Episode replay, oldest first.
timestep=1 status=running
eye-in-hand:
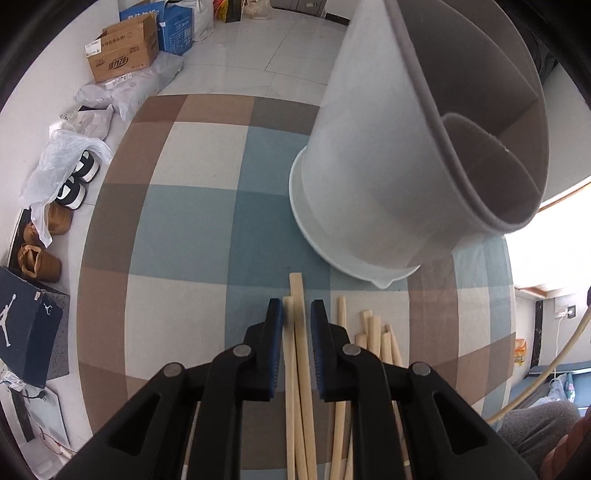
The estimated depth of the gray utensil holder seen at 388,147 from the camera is 5.5 centimeters.
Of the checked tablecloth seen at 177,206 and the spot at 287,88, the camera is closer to the checked tablecloth seen at 177,206.
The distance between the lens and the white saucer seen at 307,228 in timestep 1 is 12.9 centimeters.
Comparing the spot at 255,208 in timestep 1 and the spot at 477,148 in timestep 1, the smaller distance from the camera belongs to the spot at 477,148 in timestep 1.
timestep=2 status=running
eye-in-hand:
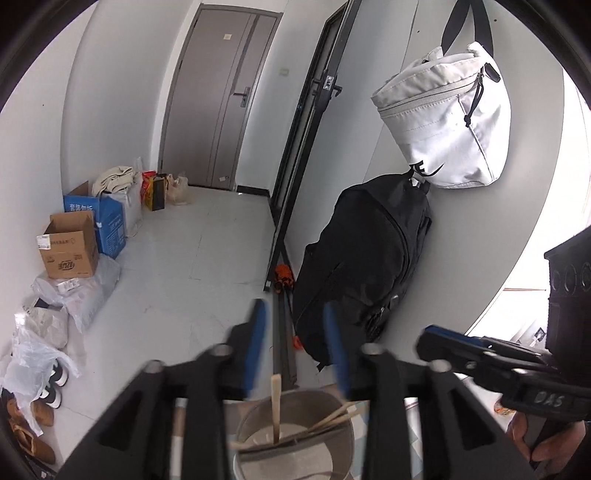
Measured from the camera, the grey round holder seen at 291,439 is 15.0 centimeters away.
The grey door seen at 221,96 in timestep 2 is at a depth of 173.3 centimeters.
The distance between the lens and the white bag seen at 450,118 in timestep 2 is 20.9 centimeters.
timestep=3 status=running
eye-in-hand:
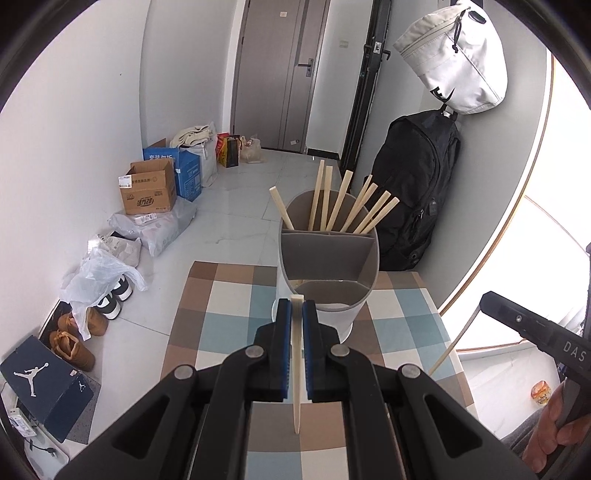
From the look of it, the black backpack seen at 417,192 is 41.9 centimeters from the camera.
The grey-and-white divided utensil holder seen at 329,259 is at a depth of 26.5 centimeters.
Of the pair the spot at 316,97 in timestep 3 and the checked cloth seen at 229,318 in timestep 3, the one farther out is the spot at 316,97 in timestep 3.
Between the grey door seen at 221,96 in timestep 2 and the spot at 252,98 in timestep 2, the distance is 30.3 centimeters.
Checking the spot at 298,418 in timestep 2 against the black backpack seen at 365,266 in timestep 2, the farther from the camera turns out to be the black backpack seen at 365,266 in timestep 2.
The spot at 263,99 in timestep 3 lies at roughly 201.2 centimeters from the camera.
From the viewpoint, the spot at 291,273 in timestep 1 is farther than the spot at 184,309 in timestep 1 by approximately 2.1 centimeters.
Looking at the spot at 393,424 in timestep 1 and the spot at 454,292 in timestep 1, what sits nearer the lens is the spot at 393,424 in timestep 1.
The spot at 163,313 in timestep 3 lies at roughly 72.4 centimeters from the camera.
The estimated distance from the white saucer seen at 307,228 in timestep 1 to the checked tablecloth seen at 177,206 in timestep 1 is 8.5 centimeters.
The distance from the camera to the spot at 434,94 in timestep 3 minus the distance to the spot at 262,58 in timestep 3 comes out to -137.8 centimeters.
